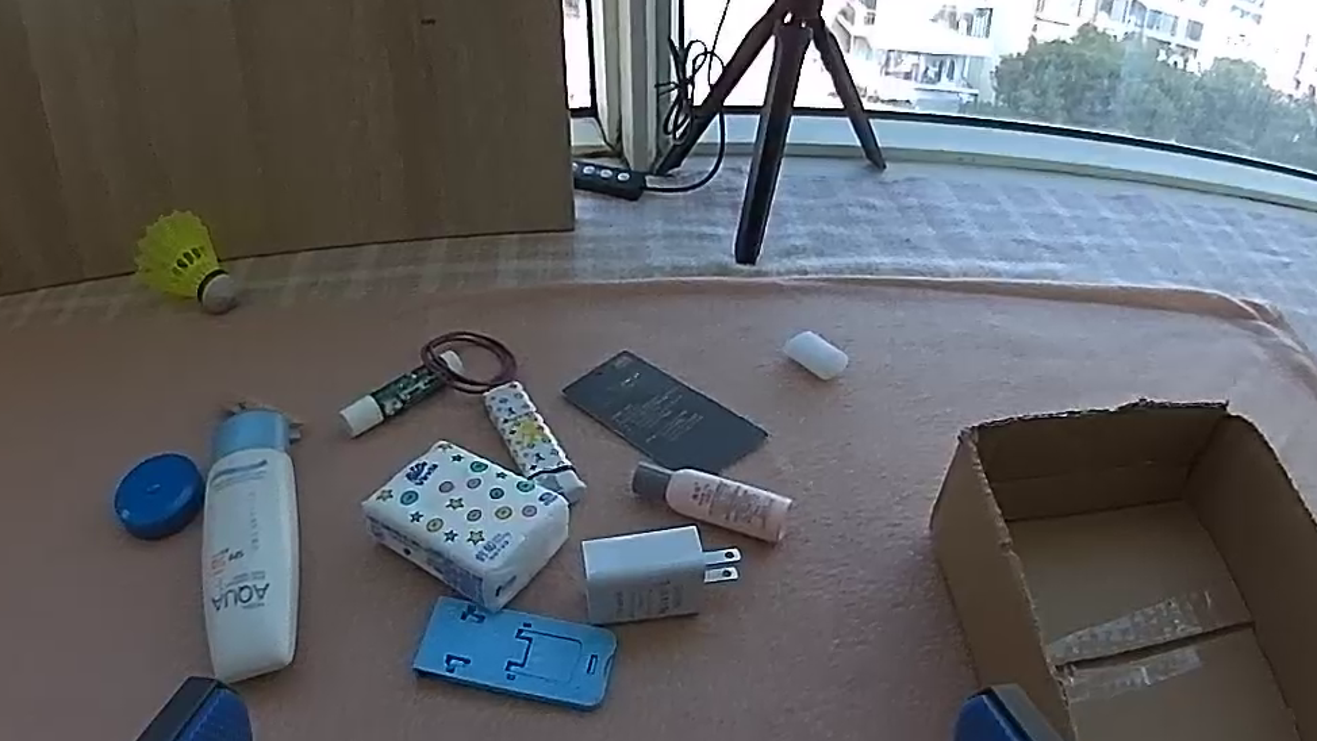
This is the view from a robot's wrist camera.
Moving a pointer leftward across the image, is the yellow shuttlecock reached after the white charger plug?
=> yes
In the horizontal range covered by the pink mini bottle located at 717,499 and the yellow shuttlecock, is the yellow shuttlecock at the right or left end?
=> left
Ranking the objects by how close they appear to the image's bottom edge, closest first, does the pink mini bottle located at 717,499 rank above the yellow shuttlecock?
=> yes
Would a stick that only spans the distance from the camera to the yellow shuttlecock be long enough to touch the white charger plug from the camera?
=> yes
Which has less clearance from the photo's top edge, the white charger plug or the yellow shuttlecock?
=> the yellow shuttlecock
